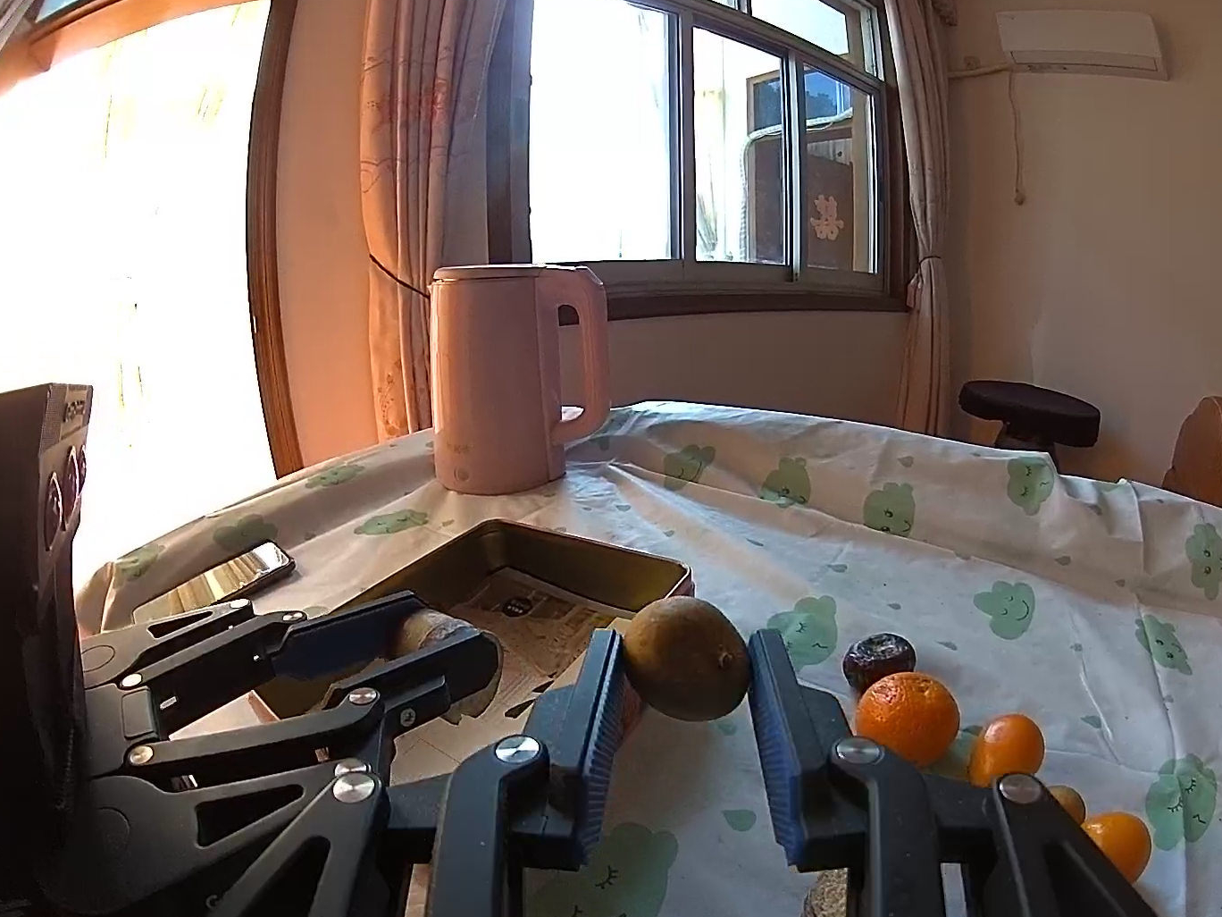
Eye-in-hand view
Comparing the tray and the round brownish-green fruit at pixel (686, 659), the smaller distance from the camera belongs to the round brownish-green fruit.
